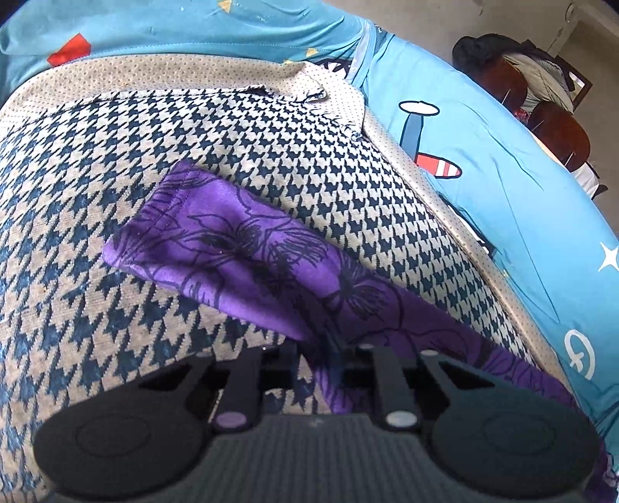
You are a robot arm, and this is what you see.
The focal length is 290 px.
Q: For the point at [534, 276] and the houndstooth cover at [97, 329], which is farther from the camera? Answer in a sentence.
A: That's the point at [534, 276].
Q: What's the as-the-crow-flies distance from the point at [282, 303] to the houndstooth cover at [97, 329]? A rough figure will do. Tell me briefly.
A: Roughly 112 millimeters in a straight line.
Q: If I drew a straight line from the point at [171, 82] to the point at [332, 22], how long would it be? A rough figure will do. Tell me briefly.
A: roughly 256 millimeters
